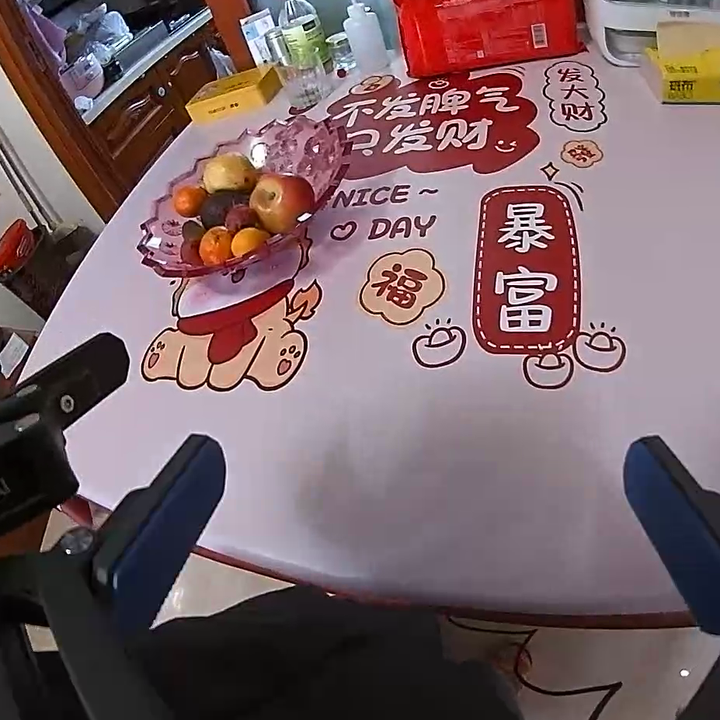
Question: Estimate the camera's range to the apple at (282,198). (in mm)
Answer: 469 mm, roughly.

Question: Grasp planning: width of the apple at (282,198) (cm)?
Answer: I'd estimate 6.4 cm.

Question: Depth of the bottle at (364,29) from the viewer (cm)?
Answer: 73.8 cm from the camera.

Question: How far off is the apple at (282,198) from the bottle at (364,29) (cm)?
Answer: My estimate is 46.1 cm.

